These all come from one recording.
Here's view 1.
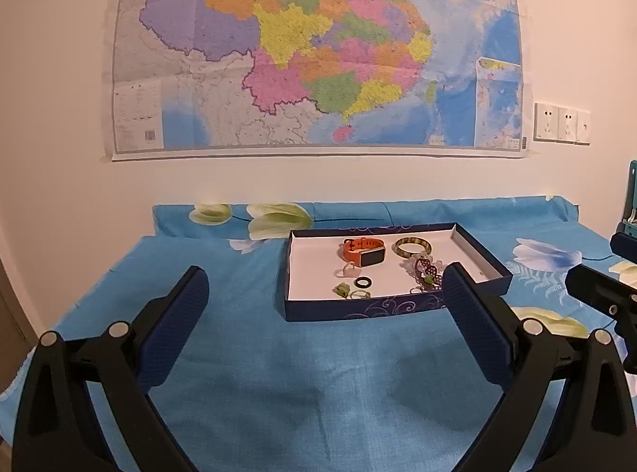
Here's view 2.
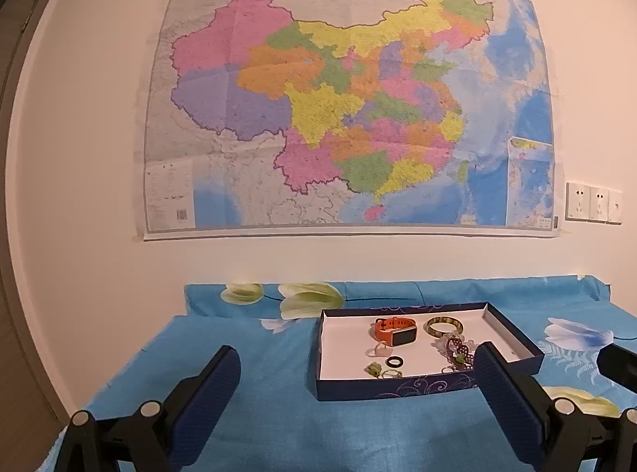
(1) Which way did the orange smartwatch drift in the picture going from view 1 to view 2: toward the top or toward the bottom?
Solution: toward the bottom
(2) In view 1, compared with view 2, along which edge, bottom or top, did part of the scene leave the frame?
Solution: top
